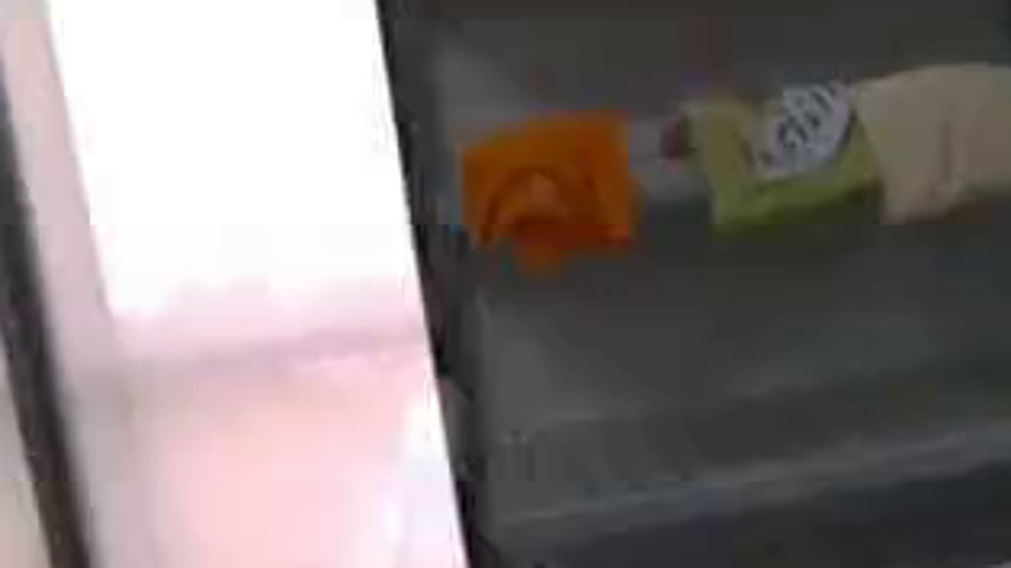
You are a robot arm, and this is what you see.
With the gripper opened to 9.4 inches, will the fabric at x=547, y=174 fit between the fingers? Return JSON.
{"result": true}
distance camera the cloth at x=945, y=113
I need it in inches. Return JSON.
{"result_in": 47}
